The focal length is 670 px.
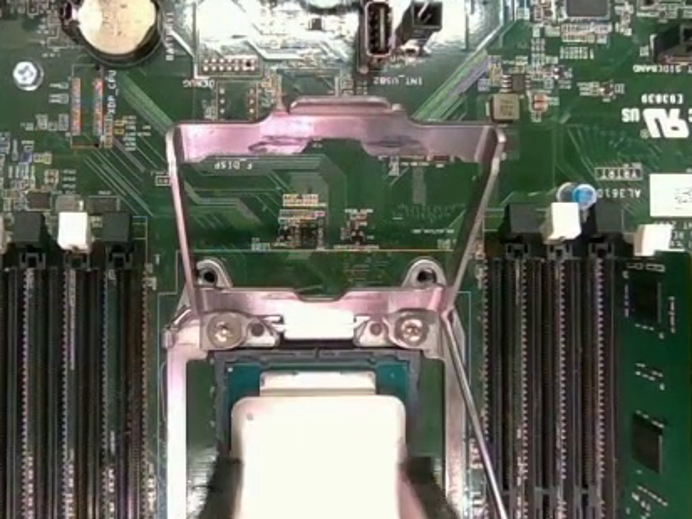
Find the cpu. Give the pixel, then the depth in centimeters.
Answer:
[317,471], 16.2 centimeters

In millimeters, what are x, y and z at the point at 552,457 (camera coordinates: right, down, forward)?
(52, 50, 178)

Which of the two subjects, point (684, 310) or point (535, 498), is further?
point (535, 498)

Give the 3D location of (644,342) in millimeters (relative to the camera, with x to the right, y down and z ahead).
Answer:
(70, 19, 165)

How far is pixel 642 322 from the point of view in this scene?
6.53 inches

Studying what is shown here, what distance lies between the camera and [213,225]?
6.64 inches

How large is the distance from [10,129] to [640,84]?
0.543 feet

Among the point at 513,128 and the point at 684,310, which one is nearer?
the point at 684,310

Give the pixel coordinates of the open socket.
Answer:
[227,377]

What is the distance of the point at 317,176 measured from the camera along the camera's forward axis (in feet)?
0.562

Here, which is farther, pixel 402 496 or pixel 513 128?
pixel 513 128

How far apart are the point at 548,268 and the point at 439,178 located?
36mm

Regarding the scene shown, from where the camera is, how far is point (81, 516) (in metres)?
0.166

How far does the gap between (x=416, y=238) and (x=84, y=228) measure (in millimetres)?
82

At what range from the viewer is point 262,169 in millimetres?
169

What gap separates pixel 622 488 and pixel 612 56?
0.111m

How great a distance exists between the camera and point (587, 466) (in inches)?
7.01

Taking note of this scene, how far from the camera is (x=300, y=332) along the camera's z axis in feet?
0.547

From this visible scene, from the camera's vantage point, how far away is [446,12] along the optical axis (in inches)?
6.83
